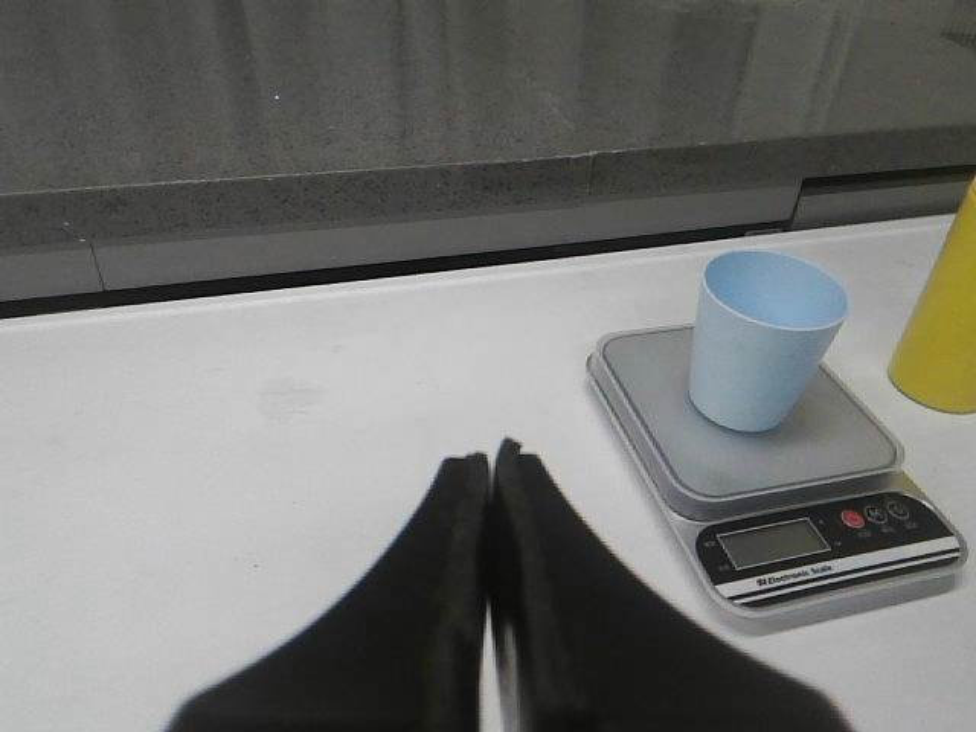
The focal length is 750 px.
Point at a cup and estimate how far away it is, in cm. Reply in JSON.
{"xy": [763, 340], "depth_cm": 37.3}
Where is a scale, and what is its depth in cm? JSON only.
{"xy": [776, 452], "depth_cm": 41.4}
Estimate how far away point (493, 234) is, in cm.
60.6
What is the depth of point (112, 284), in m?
0.542
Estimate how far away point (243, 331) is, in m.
0.530
